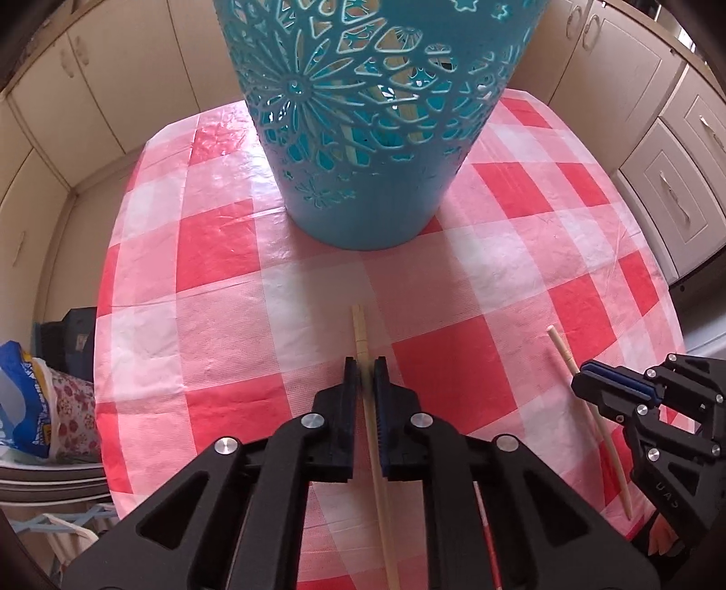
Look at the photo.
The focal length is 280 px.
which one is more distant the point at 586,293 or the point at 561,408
Looks like the point at 586,293.

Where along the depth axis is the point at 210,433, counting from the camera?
Approximately 11.2 centimetres.

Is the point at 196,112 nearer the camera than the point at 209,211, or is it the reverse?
Pretty sure it's the point at 209,211.

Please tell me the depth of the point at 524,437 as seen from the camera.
Depth: 11.8 centimetres.

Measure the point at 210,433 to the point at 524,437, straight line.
Around 16.5 centimetres.

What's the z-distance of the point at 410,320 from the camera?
Roughly 14.3 centimetres from the viewpoint.

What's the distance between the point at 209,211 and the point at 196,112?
I get 96.0 centimetres.

